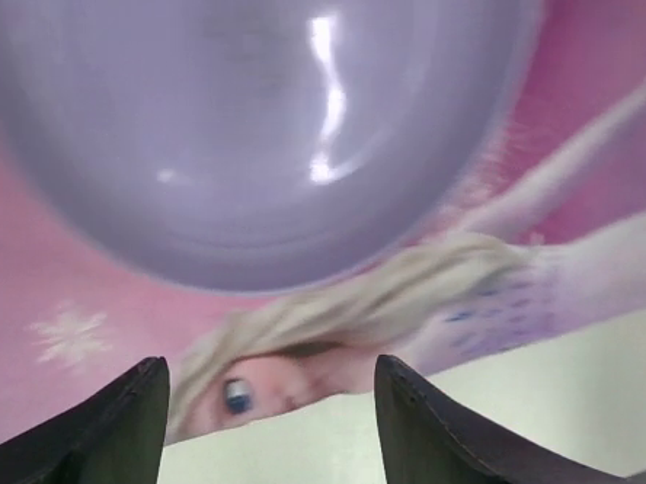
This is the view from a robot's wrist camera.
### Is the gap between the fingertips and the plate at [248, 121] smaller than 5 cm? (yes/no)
No

